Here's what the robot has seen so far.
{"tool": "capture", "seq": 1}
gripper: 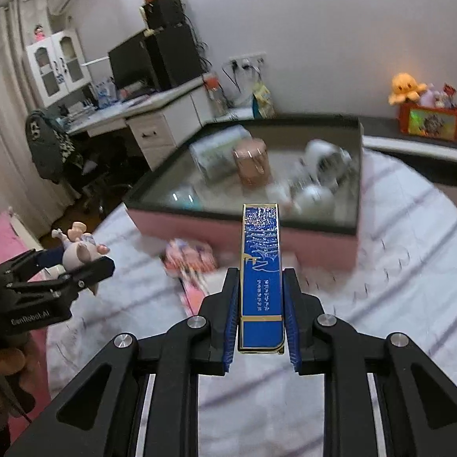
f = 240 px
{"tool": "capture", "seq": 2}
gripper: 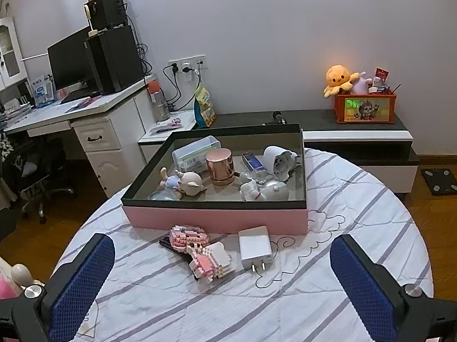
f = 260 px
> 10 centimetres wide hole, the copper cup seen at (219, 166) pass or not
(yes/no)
yes
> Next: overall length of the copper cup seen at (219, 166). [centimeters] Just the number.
6.8
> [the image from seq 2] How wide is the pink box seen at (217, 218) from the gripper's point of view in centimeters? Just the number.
29.4
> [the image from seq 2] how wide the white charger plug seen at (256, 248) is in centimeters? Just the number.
3.9
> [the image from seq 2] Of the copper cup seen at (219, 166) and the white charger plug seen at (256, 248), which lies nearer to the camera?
white charger plug
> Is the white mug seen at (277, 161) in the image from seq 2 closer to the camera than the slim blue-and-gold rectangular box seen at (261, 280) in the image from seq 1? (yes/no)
no
